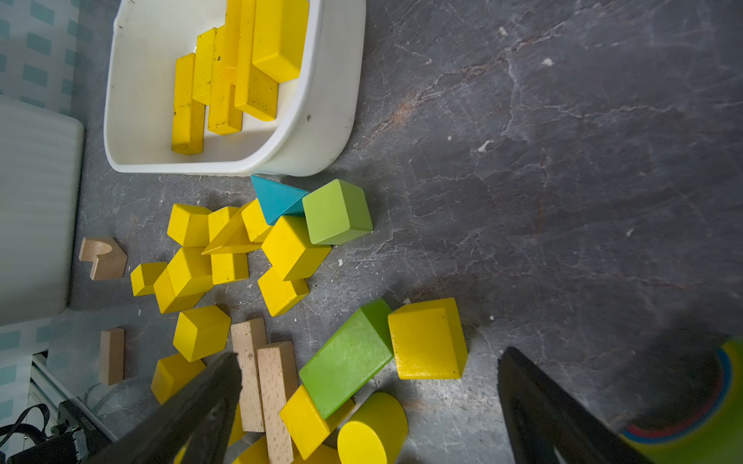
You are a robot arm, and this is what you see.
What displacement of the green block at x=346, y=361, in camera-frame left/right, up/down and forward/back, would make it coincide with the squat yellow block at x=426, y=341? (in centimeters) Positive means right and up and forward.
+4.0, +1.9, -2.0

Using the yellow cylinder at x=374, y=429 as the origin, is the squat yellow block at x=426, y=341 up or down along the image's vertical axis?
up

